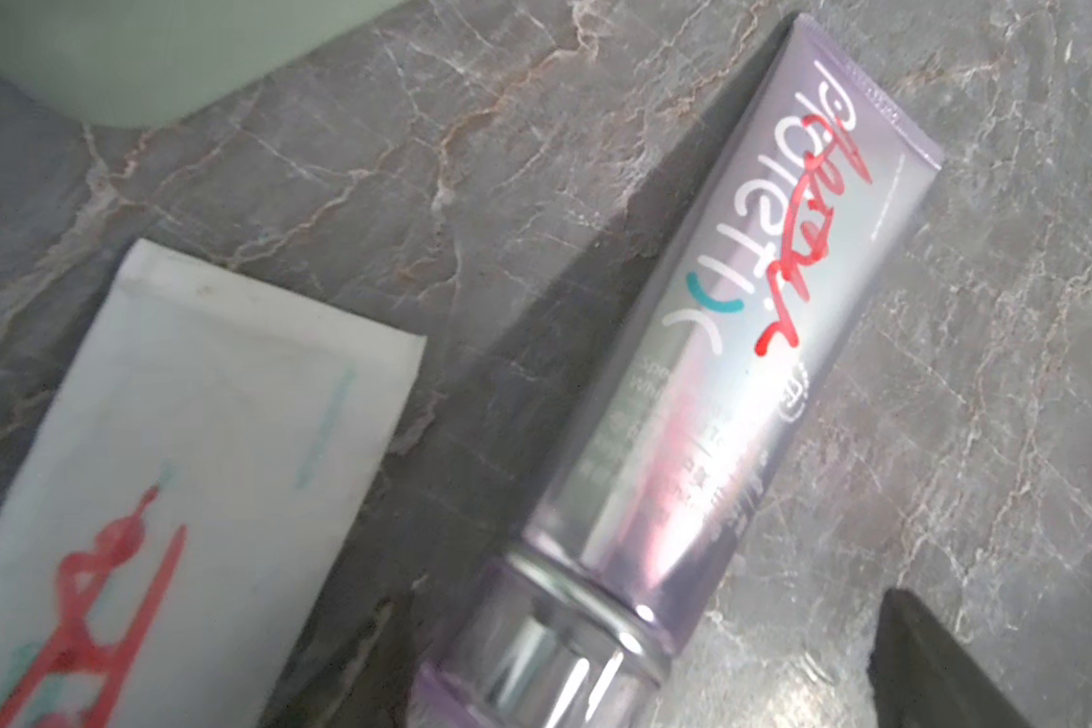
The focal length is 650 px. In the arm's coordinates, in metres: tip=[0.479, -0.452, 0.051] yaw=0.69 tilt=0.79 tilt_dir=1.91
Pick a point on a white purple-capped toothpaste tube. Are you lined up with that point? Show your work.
White purple-capped toothpaste tube: at (552, 663)
Going straight down, the gripper lands at: (629, 642)
Gap right in the picture ≈ -0.012 m
Gap up in the picture ≈ -0.002 m
Picture right, in the arm's axes = (cos(yaw), sin(yaw)) = (cos(0.69), sin(0.69)) = (0.771, 0.637)
Picture up, in the arm's axes = (-sin(yaw), cos(yaw)) = (-0.637, 0.771)
Move = gap right * picture right + gap up * picture up = -0.012 * (0.771, 0.637) + (-0.002) * (-0.637, 0.771) = (-0.008, -0.009) m
Target = tip + move = (0.479, -0.452) + (-0.008, -0.009) = (0.471, -0.461) m
Distance to move = sqrt((-0.008)^2 + (-0.009)^2) = 0.012 m
Lined up (within 0.02 m)? 0.012 < 0.02, so yes
